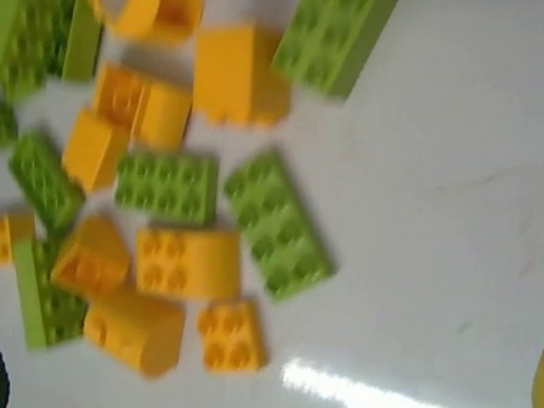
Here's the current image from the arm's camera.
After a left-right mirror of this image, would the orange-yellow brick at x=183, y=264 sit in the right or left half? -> Right
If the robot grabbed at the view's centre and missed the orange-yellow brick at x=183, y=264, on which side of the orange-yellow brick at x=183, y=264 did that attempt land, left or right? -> Right
